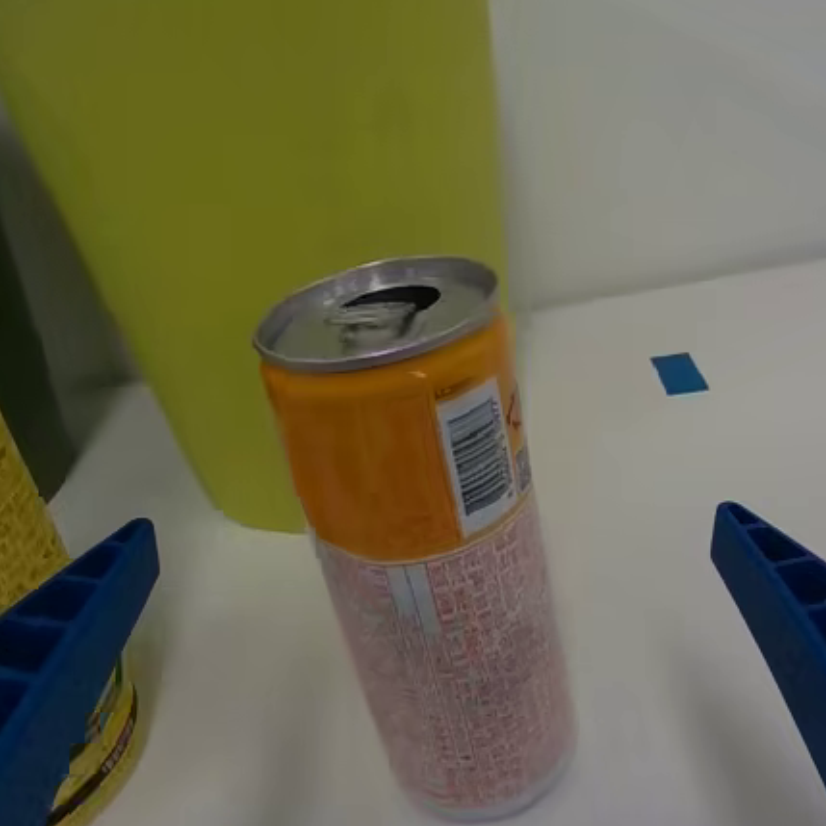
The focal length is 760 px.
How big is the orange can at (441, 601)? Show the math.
Actual size ≈ 13.6 cm
Edges: (364, 266), (491, 814)
Size in pixels = √((491 − 364)² + (814 − 266)²) = 563 px
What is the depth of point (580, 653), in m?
0.227
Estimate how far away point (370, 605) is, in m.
0.158
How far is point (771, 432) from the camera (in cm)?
30.8
